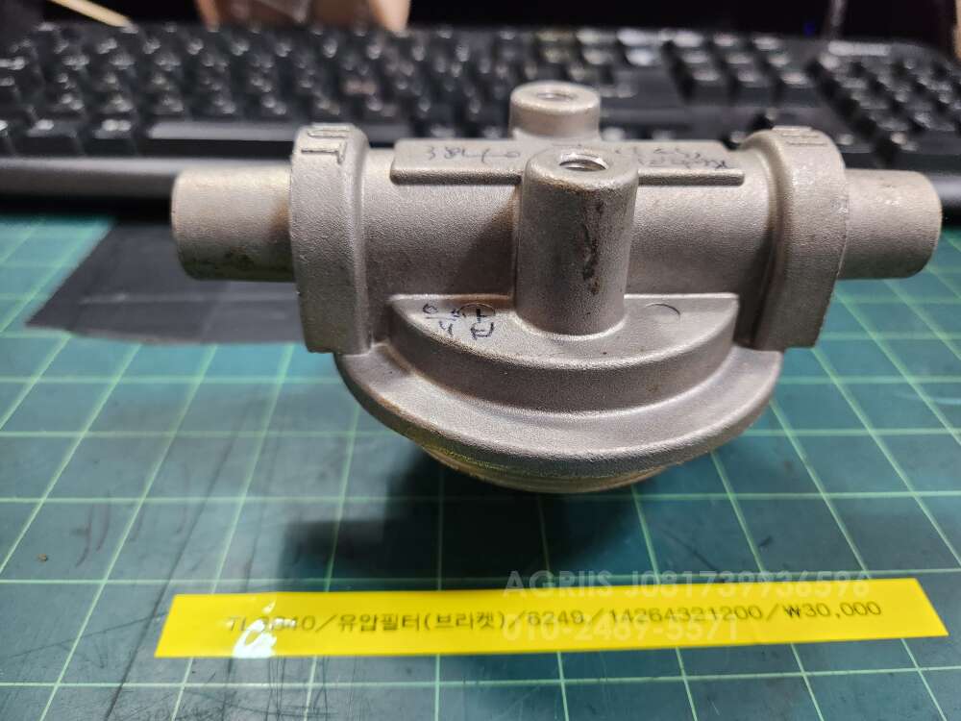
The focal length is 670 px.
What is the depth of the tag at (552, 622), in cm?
11.8
